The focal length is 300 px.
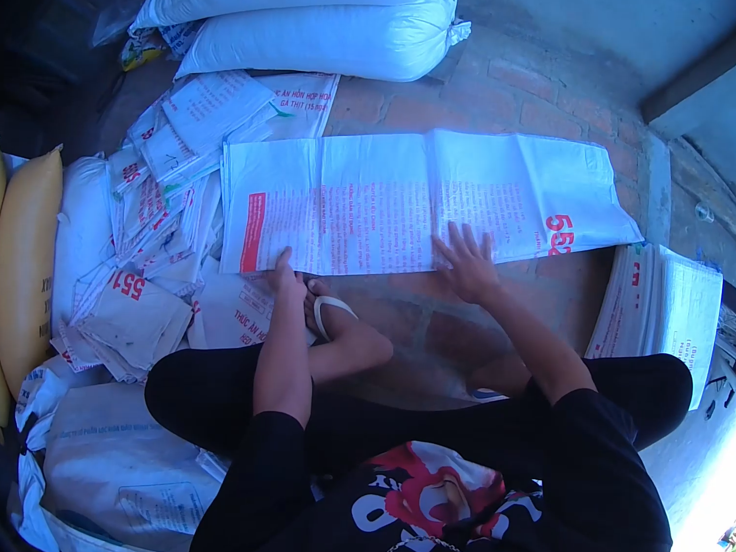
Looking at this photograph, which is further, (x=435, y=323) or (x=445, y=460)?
(x=435, y=323)

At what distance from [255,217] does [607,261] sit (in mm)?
919

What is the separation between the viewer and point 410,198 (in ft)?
2.109

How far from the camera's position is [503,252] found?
60.2 centimetres

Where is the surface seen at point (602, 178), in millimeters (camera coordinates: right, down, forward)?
(646, -276, 607)

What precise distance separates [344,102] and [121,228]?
28.89 inches

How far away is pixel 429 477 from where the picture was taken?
0.341 metres

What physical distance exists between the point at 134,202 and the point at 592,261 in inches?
49.80

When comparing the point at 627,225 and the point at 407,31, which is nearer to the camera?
the point at 407,31

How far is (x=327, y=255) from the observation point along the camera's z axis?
0.684 meters

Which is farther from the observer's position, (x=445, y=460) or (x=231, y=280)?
(x=231, y=280)

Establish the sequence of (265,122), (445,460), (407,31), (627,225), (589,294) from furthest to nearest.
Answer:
(265,122) > (589,294) > (627,225) > (407,31) > (445,460)

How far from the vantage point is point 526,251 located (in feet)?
1.940

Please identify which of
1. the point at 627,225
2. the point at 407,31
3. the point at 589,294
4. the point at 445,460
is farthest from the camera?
the point at 589,294

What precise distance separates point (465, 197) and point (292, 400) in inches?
21.24

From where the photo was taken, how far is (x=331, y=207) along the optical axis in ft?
2.216

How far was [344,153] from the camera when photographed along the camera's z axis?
675 mm

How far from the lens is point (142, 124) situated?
2.380 ft

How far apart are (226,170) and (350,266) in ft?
1.303

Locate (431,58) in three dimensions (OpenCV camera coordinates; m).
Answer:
(0.134, -0.488, 0.529)

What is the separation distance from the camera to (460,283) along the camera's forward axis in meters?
0.572

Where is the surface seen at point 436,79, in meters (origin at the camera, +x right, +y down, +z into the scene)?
(0.165, -0.496, 0.624)

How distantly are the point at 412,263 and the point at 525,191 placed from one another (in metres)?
0.321
